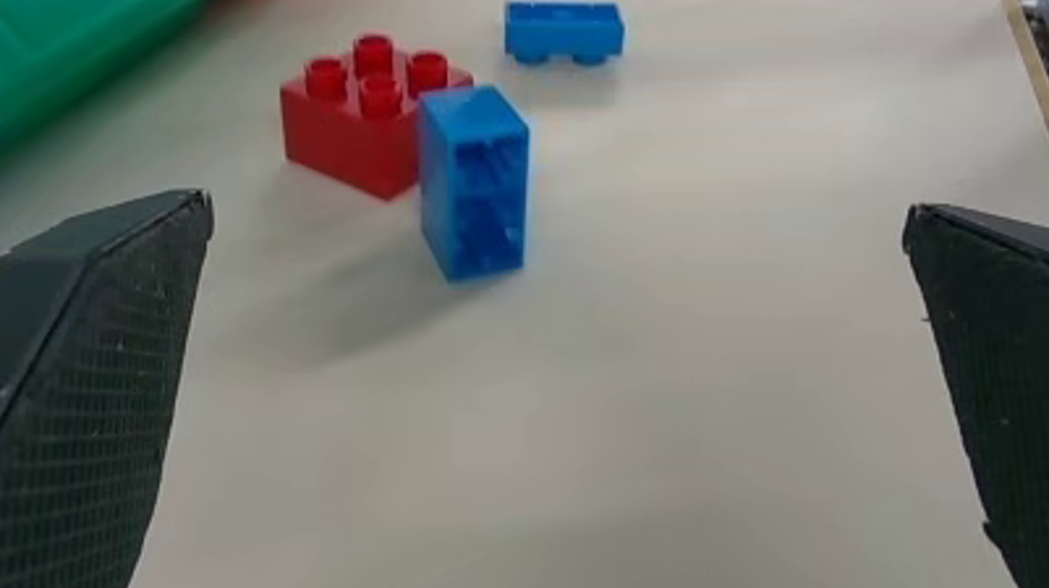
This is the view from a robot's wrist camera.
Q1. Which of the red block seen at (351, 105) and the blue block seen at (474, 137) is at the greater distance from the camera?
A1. the red block

